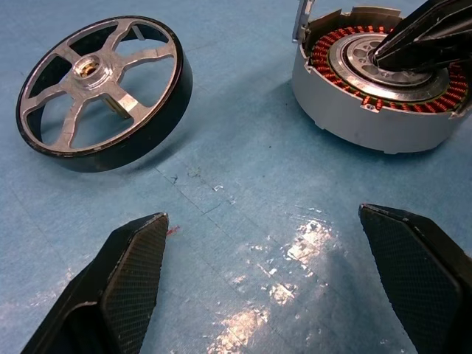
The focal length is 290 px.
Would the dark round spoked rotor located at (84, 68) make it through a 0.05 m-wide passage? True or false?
false
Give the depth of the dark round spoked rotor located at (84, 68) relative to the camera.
4.9 in
